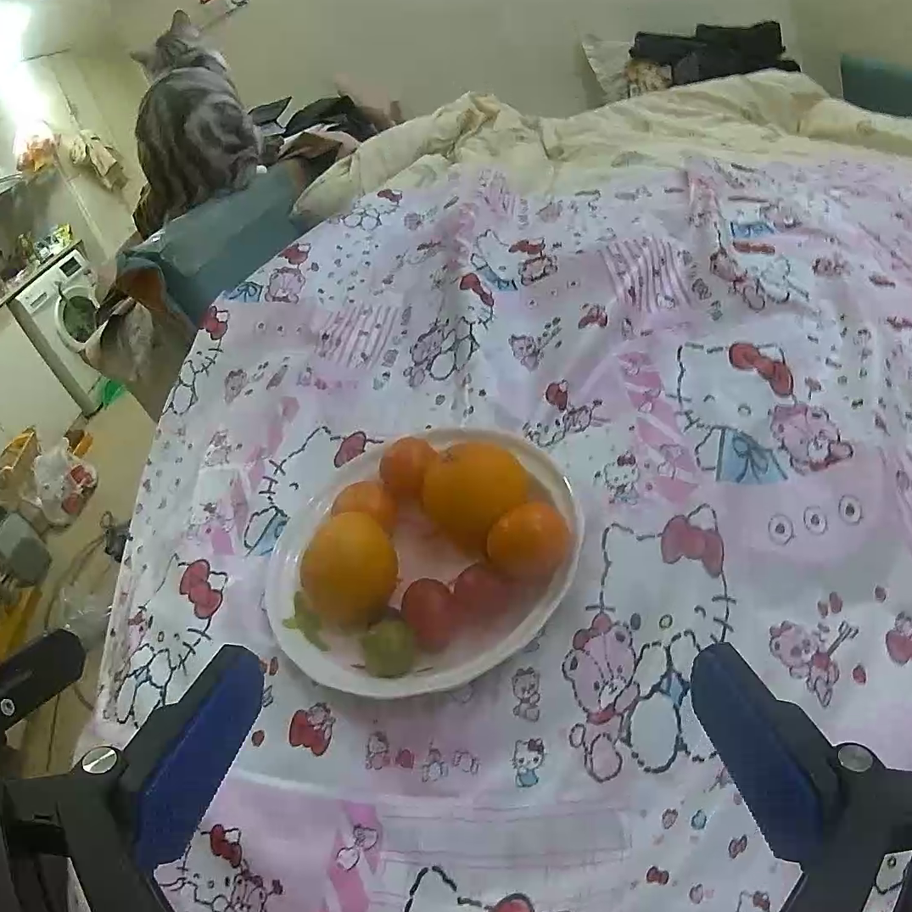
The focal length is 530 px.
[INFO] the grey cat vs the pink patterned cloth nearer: the pink patterned cloth
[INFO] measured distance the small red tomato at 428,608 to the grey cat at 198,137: 0.69 m
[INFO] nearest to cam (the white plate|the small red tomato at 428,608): the small red tomato
